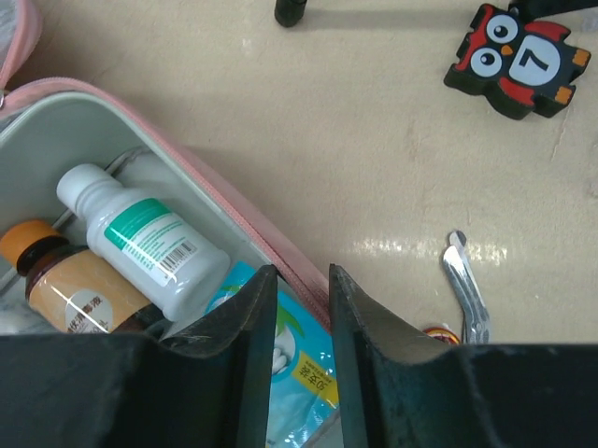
Comparing how far the white bottle at [149, 243] and the point at [393, 297] are from the camera, the farther is the point at [393, 297].
In camera coordinates, the point at [21, 275] has a depth of 9 inches.
The camera is separated from the owl tag at [519, 61] by 8 inches.
Looking at the blue packet at [299, 360] and the point at [374, 81], the camera sits closer to the blue packet at [299, 360].
